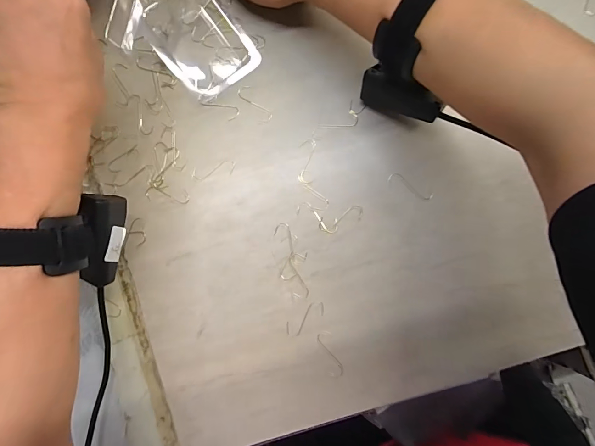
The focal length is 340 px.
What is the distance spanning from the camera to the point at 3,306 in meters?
0.18

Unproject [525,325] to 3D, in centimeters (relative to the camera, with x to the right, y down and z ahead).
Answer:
(19.9, 8.9, 29.3)

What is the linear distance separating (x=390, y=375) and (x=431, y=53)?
0.854 ft

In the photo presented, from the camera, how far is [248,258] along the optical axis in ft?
1.03

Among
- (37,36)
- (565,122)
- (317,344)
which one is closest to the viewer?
(565,122)

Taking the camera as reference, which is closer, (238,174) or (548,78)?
(548,78)

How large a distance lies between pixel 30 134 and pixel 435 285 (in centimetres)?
32.3

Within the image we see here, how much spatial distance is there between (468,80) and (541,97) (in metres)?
0.04

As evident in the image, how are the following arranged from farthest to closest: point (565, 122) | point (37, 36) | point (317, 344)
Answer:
point (317, 344) → point (37, 36) → point (565, 122)

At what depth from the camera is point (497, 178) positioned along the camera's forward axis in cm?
30.6

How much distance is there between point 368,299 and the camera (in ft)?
1.01

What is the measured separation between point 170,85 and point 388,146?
217 millimetres

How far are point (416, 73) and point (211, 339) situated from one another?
0.916 ft

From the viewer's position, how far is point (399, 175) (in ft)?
1.01

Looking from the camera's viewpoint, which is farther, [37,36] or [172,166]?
[172,166]

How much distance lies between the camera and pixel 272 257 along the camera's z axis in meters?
0.31

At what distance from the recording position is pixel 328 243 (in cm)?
31.0

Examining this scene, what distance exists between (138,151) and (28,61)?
0.12 meters

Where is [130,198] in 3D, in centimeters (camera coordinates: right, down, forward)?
(-16.0, -2.4, 32.3)

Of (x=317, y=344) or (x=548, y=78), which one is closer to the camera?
(x=548, y=78)

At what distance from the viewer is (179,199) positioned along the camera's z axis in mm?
321

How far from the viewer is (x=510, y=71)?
0.602 ft

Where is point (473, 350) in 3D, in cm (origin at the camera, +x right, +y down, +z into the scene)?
(15.9, 11.6, 30.4)
